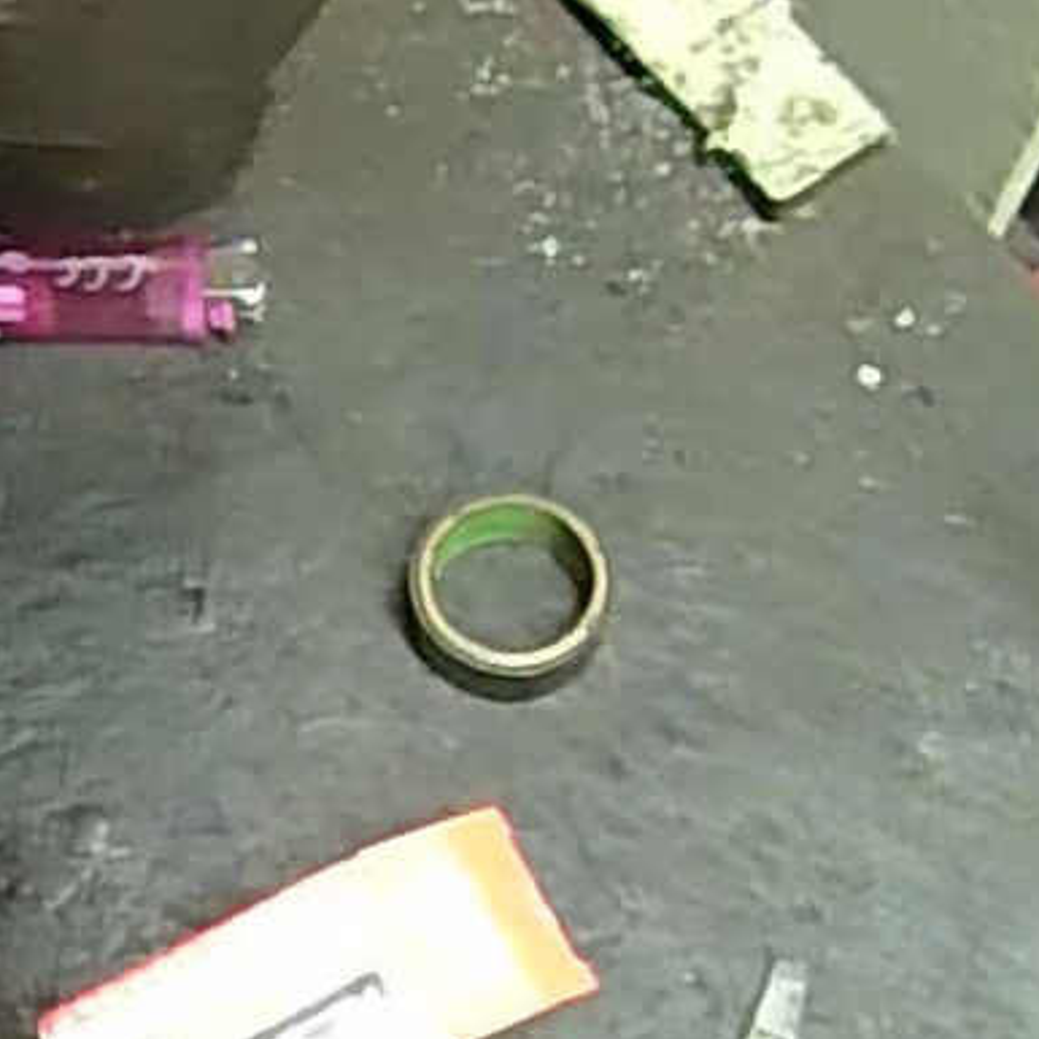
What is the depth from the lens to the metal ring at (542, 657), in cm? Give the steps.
Edges: (403, 593), (612, 593)
Physical size parallel to the image plane ≈ 4.4 cm
Size in the image = 612 − 403 = 209 px
Focal length ≈ 1890 px
Distance = focal length × physical size ÷ size in the image = 1890 × 4.4 ÷ 209 = 39.8 cm
